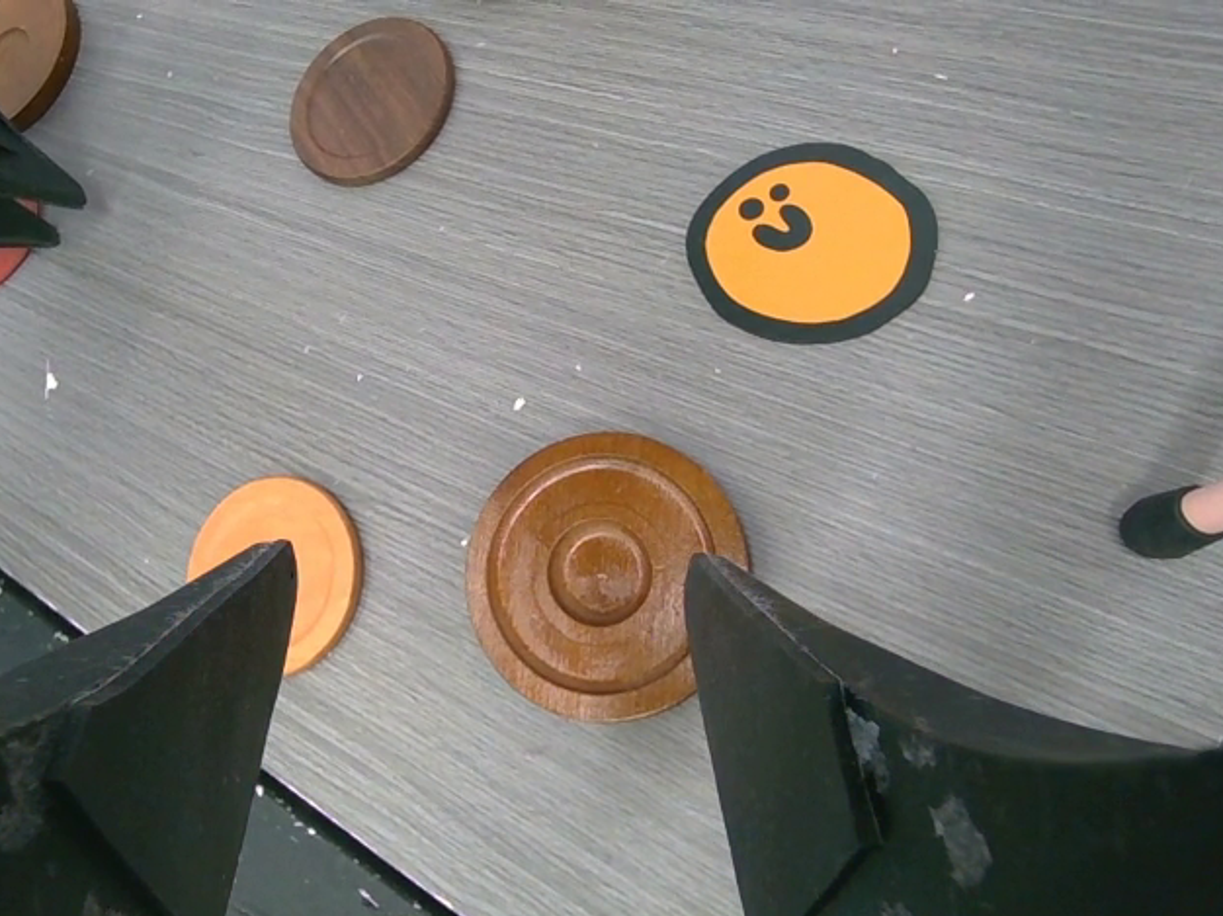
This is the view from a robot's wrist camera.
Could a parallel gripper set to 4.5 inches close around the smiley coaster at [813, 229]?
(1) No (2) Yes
(2)

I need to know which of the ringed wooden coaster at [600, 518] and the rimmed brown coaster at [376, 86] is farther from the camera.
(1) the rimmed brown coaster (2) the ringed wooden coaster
(1)

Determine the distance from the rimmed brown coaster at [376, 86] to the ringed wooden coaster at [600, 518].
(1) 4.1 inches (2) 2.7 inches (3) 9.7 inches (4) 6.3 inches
(3)

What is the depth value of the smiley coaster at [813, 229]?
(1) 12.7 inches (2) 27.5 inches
(1)

